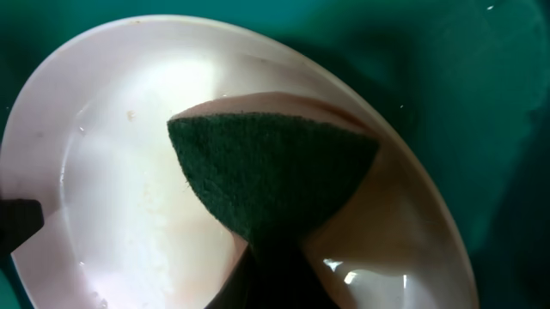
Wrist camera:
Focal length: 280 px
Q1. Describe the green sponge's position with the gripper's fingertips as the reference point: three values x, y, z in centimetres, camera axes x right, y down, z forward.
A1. 0.0, -3.0, -2.0

